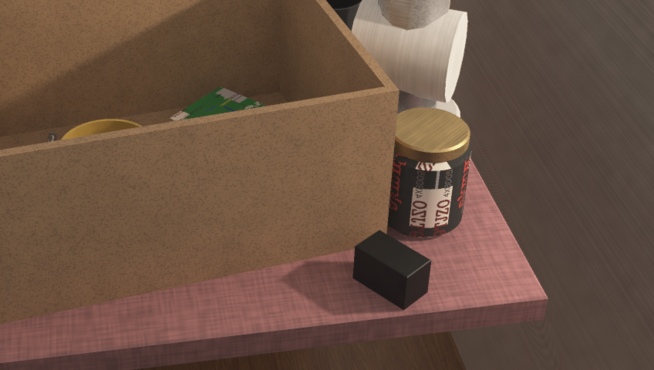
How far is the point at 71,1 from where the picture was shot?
42.45 inches

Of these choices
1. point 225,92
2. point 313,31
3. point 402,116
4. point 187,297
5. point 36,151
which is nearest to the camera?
point 36,151

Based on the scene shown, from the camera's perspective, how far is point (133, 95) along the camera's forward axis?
1167 millimetres

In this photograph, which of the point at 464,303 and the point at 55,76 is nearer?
the point at 464,303

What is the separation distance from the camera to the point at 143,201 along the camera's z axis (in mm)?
890

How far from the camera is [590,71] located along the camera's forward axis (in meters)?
1.49

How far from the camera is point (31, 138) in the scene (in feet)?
3.73

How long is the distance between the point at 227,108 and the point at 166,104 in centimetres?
8.7

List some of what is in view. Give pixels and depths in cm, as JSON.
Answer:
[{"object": "jar", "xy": [429, 172], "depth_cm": 97.4}]

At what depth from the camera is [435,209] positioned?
3.282ft

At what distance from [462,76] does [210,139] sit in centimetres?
122.4

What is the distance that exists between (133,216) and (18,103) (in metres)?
0.30

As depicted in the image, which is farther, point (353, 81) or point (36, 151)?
point (353, 81)

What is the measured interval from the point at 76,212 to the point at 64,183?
0.03 meters

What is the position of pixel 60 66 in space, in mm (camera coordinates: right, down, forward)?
(-280, -125, 1115)

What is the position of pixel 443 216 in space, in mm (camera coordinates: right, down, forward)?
(110, 30, 1009)

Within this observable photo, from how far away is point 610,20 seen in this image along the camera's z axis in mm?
1412

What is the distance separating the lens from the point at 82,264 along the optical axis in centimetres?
90.5
